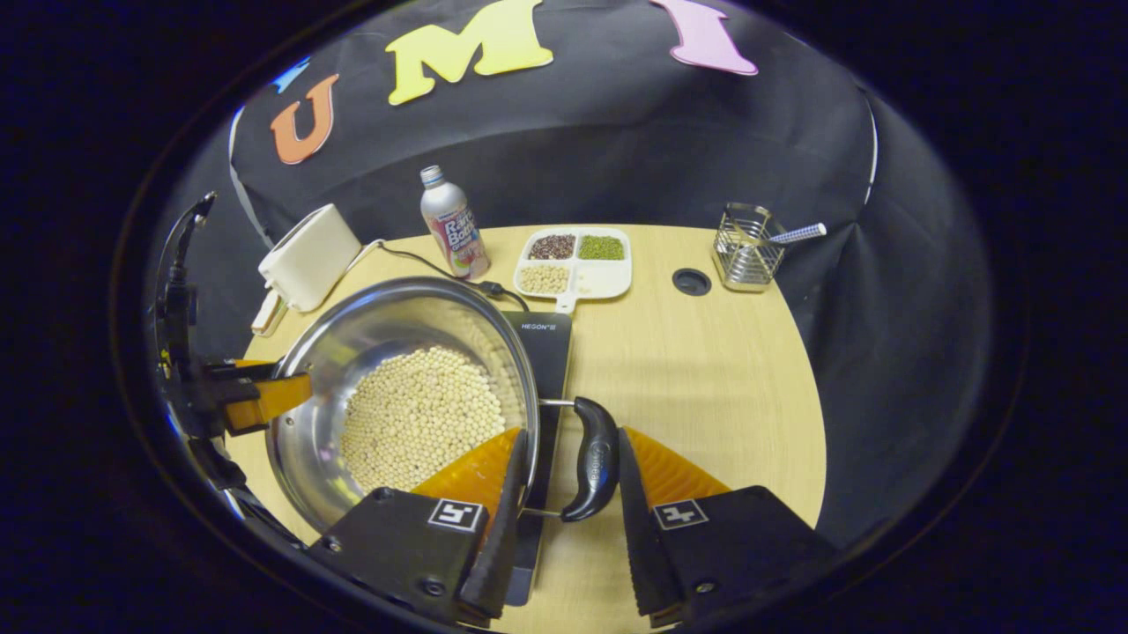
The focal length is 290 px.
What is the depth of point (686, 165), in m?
0.425
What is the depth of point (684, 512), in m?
0.061
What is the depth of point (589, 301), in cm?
34.6
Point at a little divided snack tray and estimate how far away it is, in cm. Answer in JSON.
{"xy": [597, 276], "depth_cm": 36.5}
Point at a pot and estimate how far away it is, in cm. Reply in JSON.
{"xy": [412, 313], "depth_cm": 22.6}
